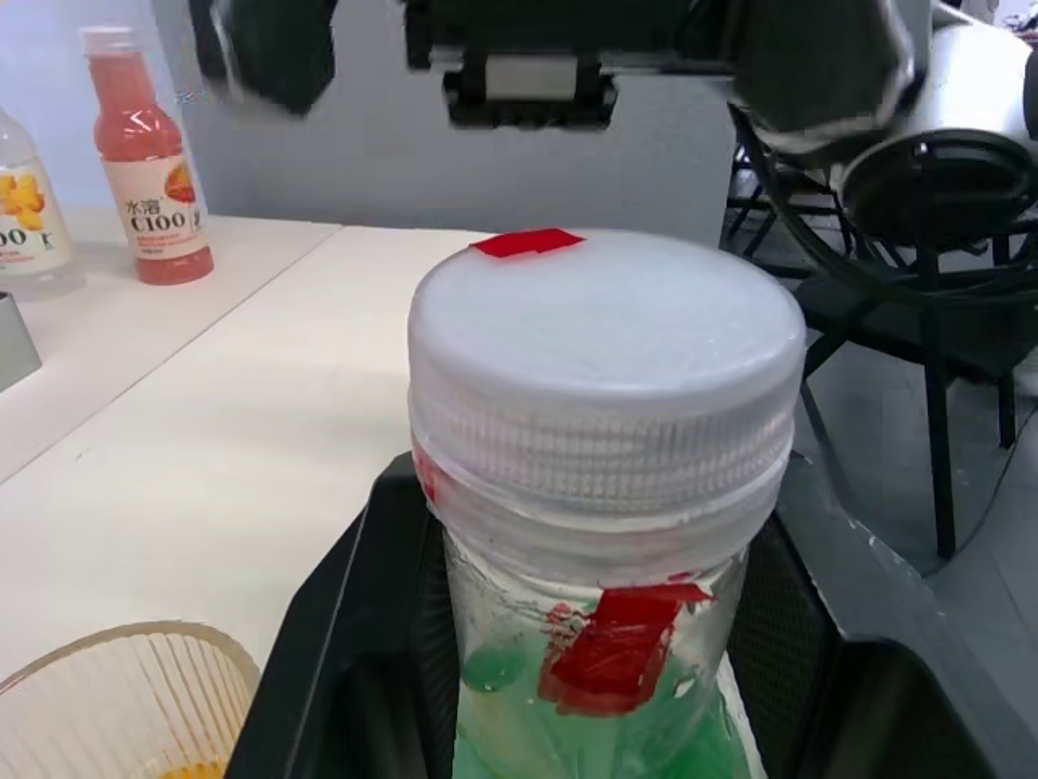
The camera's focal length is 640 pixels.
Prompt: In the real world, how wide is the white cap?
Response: Around 3.6 cm, I'd say.

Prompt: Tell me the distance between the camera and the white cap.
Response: It's about 5.5 cm away.

